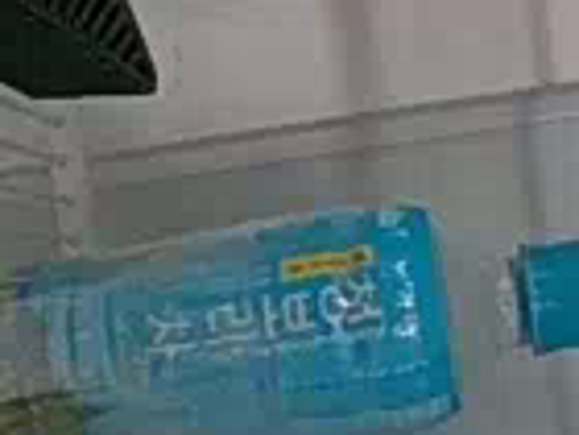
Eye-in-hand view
Can you tell me which is farther away, the blue bottle located at (270, 345) or the spot at pixel (192, 126)? The spot at pixel (192, 126).
Which object lies further away from the lens, the spot at pixel (291, 321) or the spot at pixel (564, 420)? The spot at pixel (564, 420).
Which one is deeper in the image, the spot at pixel (341, 366) or the spot at pixel (498, 126)? The spot at pixel (498, 126).
what is distance between the spot at pixel (506, 379) and the spot at pixel (498, 126)
Measure in m. 0.114 m.
What distance separates the blue bottle located at (270, 345) from the spot at pixel (291, 321), in m? 0.008 m.
Guess how far the spot at pixel (208, 151) is from the lens. Measure in m. 0.426 m.
Depth estimate for the spot at pixel (506, 379), please. Measure in m. 0.388 m.
Could you work out the distance between the spot at pixel (564, 420) and the spot at pixel (341, 366), in m? 0.190 m.
